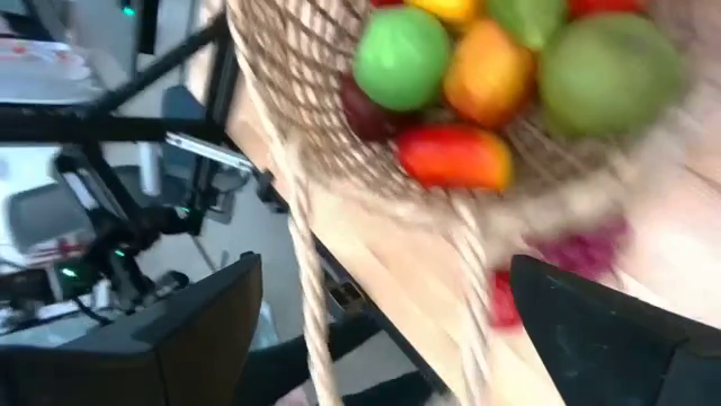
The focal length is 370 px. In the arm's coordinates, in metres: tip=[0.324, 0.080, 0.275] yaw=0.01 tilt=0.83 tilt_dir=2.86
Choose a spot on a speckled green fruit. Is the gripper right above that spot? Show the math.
Speckled green fruit: at (403, 46)
Going straight down, the gripper lands at: (615, 192)
Gap right in the image ≈ -0.121 m
Gap up in the image ≈ 0.114 m
Image right, in the arm's axes = (cos(yaw), sin(yaw)) = (cos(0.01), sin(0.01)) = (1.000, 0.010)
Image up, in the arm's axes = (-sin(yaw), cos(yaw)) = (-0.010, 1.000)
Move = gap right * image right + gap up * image up = -0.121 * (1.000, 0.010) + 0.114 * (-0.010, 1.000) = (-0.122, 0.113) m
Target = tip + move = (0.324, 0.080) + (-0.122, 0.113) = (0.202, 0.193) m
Distance to move = sqrt((-0.122)^2 + 0.113^2) = 0.166 m
Lined up (within 0.02 m)? 0.166 >= 0.02, so no
